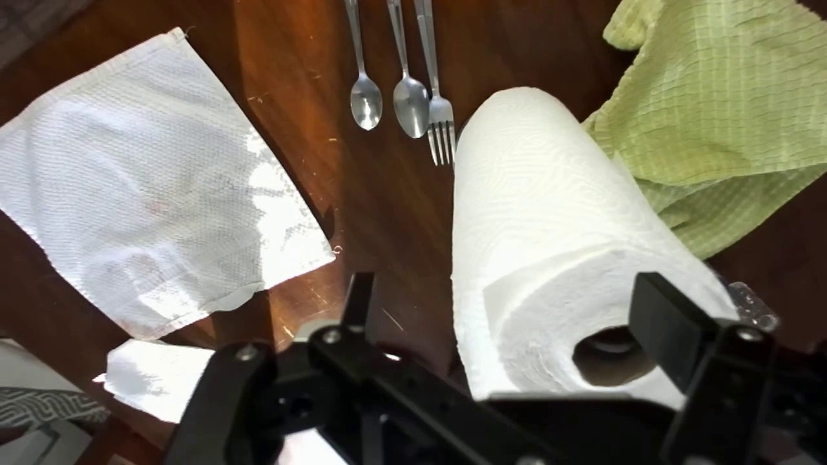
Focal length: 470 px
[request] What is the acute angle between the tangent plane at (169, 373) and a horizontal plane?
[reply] 10 deg.
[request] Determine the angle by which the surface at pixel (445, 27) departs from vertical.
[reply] 90 deg.
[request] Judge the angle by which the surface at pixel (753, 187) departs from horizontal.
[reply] 1 deg.
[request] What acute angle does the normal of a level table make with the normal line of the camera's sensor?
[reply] 30 deg.
